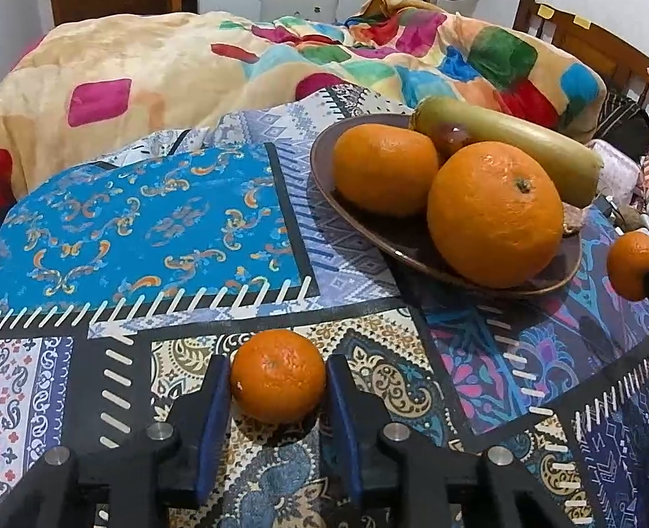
Along the camera's viewing axis, the small mandarin at 277,376 is one hundred five millimetres out.
Along the camera's viewing axis, the large orange at 495,213 is one hundred twenty-five millimetres out.
Along the camera's viewing axis, the brown plate at 325,176 is one hundred ninety-six millimetres out.
